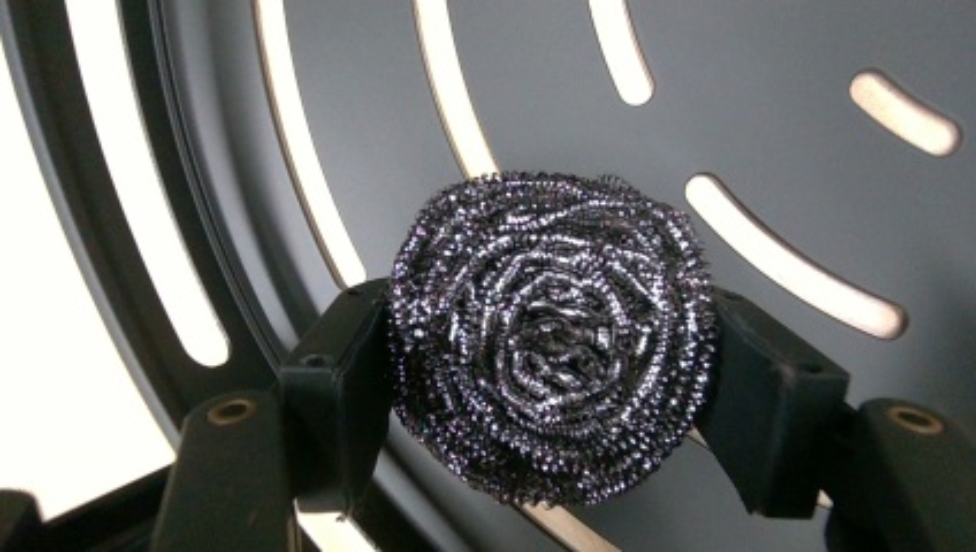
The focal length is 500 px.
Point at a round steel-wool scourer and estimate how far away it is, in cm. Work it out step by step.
Pixel: (553, 316)
Edge pixels: (552, 175), (552, 502)
Apparent size = 502 − 175 = 327 px
Real size ≈ 5.3 cm
Depth = focal length × real size ÷ apparent size = 500 × 5.3 ÷ 327 = 8.1 cm
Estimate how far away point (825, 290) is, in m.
0.114
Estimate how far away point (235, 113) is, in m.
0.125
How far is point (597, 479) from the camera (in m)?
0.081
